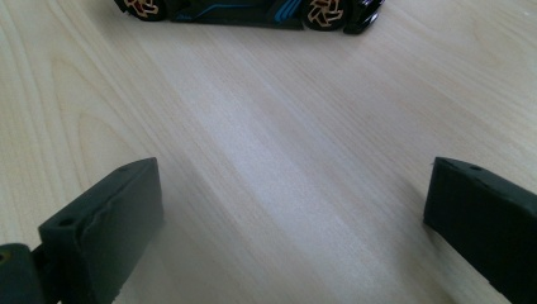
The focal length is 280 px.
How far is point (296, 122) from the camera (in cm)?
11.5
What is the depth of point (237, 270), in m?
0.089
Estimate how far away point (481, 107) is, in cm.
11.7
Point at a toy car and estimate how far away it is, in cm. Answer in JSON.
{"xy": [324, 15], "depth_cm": 13.1}
